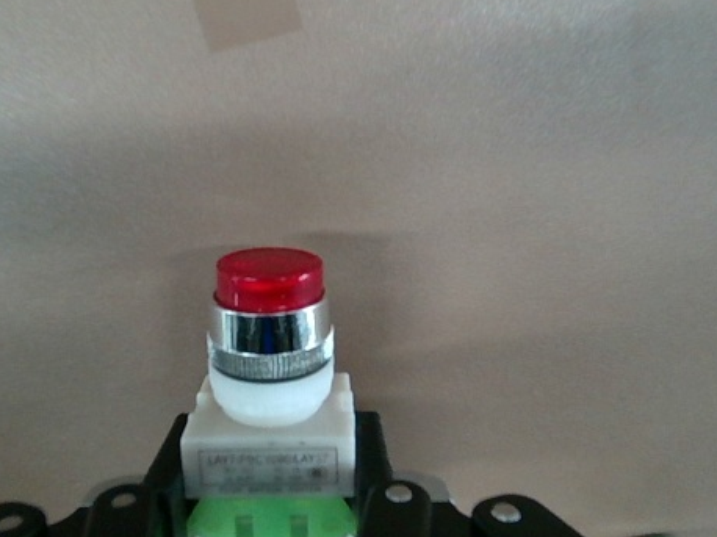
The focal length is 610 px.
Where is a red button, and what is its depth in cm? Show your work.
Position in the image: (260, 281)
Endpoints: (218, 280), (323, 280)
Size in pixels = 323 - 218 = 105 px
Physical size ~ 2.2 cm
Depth = focal length * physical size / size in pixels = 610 * 2.2 / 105 = 12.8 cm
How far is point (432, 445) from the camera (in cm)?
16.7
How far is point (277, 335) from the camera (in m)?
0.127
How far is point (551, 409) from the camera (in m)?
0.164
